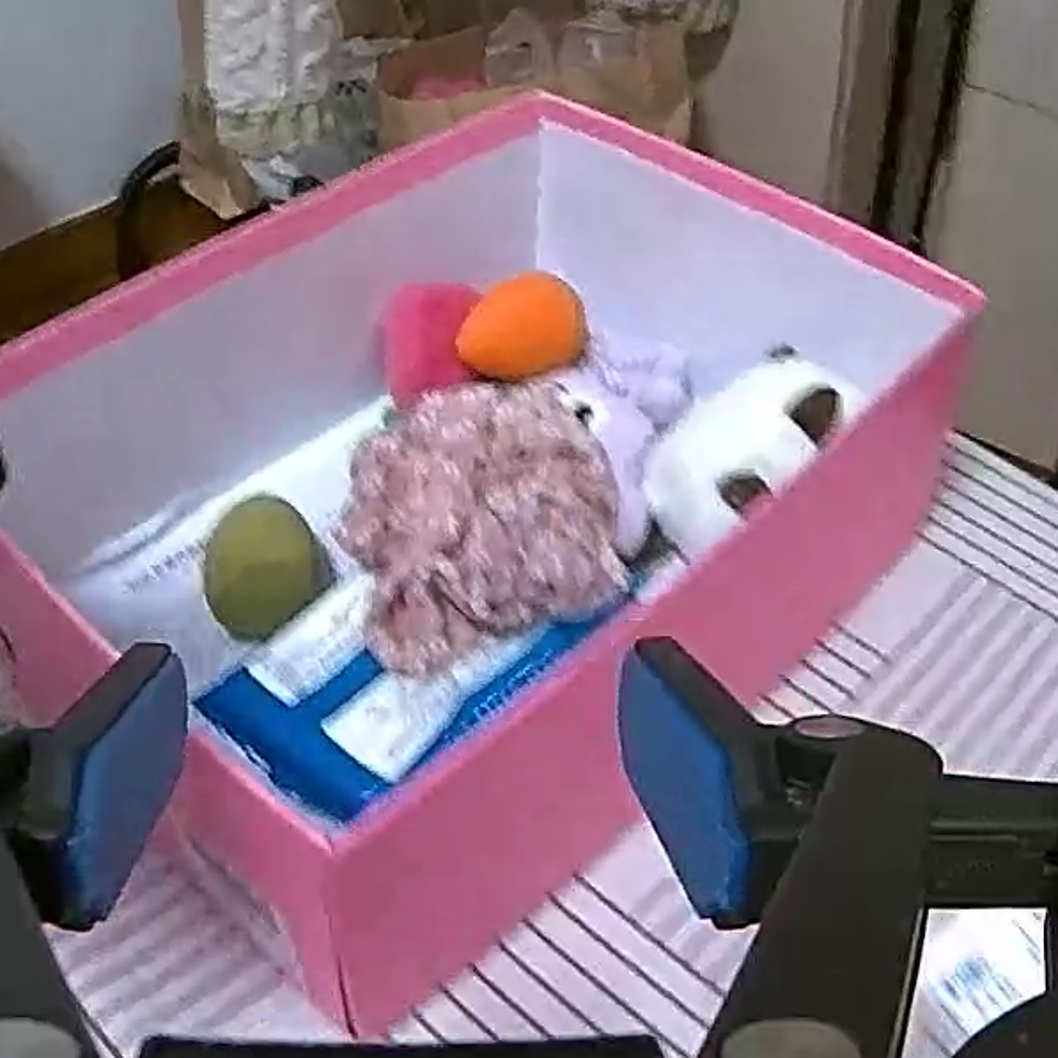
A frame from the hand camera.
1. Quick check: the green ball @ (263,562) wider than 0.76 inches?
Yes.
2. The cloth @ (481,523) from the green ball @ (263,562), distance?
They're about 3.3 inches apart.
